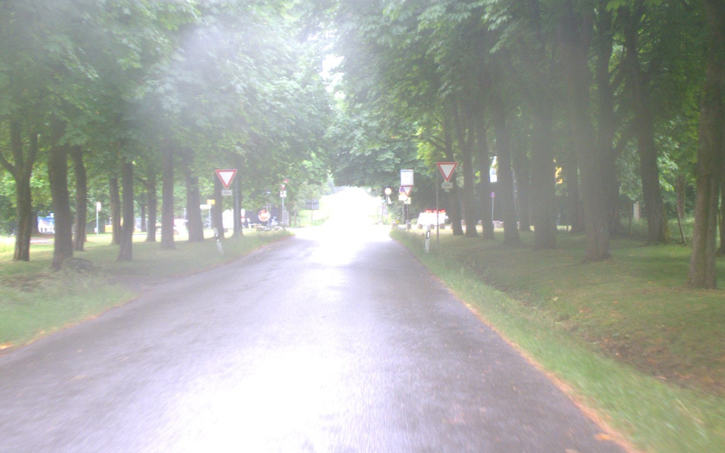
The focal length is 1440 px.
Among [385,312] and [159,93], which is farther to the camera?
[159,93]

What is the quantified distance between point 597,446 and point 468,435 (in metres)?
0.88

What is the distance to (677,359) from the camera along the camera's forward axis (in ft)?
58.0

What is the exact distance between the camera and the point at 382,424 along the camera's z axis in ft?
32.4

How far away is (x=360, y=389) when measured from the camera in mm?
11802

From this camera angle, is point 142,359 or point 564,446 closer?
point 564,446

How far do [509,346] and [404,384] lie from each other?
3551mm

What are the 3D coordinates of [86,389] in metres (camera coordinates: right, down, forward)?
(-2.32, 1.36, 12.15)

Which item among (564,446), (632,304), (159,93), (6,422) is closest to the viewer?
(564,446)

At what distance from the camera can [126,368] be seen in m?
13.5

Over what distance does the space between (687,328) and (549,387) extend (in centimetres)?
829

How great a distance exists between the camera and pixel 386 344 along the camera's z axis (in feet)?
51.6

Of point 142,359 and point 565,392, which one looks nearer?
point 565,392

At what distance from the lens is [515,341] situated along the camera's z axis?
16.2m

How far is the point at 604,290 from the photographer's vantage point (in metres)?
27.1

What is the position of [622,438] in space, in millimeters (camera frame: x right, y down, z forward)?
(1723, 1391, 9568)

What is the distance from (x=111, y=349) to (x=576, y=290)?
14.4 metres

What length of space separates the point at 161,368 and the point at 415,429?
172 inches

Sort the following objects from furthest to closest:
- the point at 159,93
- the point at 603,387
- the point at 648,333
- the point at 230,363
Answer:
1. the point at 159,93
2. the point at 648,333
3. the point at 230,363
4. the point at 603,387

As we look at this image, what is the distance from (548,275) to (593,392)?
21.9m

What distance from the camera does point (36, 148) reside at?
178 ft

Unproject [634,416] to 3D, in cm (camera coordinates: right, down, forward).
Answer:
(187, 130, 995)

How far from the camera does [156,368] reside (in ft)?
44.3
